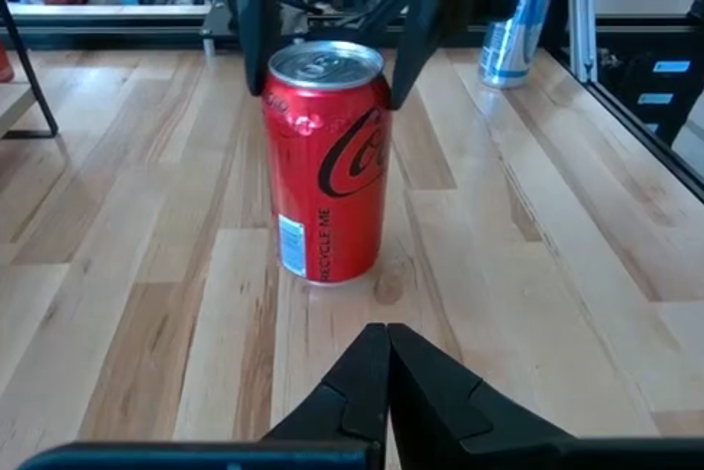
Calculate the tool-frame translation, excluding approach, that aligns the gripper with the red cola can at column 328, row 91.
Move 0.7in to the left and 2.2in up.
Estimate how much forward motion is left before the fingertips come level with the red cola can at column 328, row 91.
Close to 4.8in.
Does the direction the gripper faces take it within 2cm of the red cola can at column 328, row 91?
no
